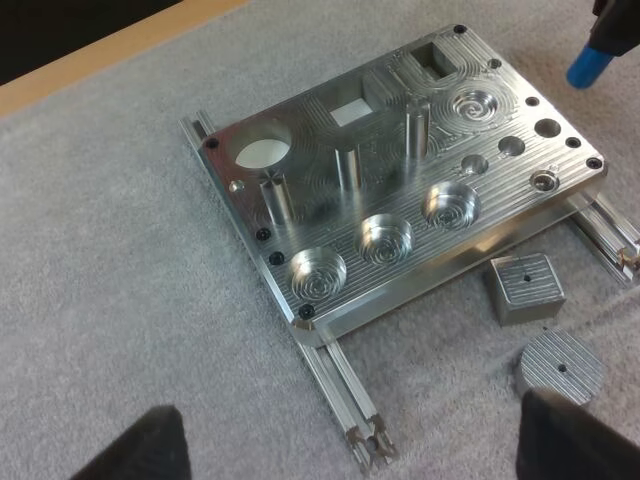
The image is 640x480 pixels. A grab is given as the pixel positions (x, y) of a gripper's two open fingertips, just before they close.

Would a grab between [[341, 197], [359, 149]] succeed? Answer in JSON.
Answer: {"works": true}

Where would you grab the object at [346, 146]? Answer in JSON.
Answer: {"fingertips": [[323, 176], [375, 169]]}

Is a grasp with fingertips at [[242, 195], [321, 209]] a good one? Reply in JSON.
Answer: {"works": true}

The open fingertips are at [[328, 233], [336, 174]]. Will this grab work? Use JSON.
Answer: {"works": false, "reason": "misses"}

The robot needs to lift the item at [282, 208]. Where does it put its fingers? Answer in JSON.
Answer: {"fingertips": [[253, 213], [306, 196]]}

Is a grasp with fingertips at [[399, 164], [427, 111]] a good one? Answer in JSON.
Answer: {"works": true}

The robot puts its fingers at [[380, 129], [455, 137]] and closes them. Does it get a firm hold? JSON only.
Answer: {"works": true}

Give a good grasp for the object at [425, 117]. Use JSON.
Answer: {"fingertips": [[389, 138], [443, 138]]}

